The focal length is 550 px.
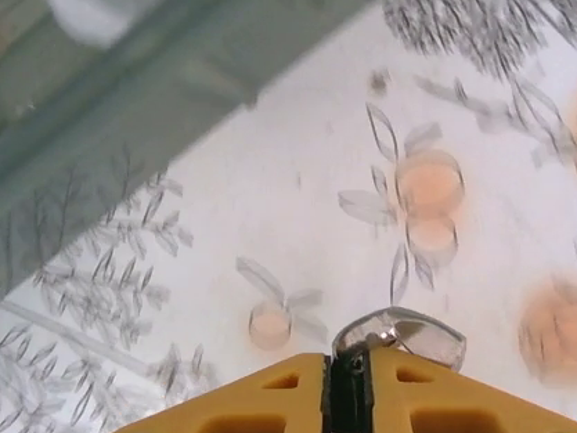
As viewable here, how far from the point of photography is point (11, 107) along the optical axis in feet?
0.394

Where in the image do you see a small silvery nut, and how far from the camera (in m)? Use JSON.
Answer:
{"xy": [406, 332], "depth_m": 0.103}

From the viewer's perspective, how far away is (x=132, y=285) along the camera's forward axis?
0.118 m

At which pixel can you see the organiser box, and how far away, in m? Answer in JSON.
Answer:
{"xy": [179, 80], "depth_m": 0.073}

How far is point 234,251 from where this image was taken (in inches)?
4.43

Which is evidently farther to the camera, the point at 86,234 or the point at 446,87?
the point at 86,234

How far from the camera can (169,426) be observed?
7.0cm

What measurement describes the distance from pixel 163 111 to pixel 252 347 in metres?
0.054

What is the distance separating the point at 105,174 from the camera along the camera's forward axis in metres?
0.094

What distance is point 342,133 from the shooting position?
10.5 centimetres

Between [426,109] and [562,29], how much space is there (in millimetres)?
29

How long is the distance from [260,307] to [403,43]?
59 millimetres

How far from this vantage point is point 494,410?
0.069 metres

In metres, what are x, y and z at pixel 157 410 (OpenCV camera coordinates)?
(-0.027, 0.040, 0.120)

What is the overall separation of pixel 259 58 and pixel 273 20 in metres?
0.019

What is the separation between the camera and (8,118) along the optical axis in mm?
121

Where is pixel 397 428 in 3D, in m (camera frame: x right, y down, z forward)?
(0.013, 0.025, 0.066)

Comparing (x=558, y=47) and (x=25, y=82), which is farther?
(x=25, y=82)

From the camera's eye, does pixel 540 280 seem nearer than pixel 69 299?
Yes
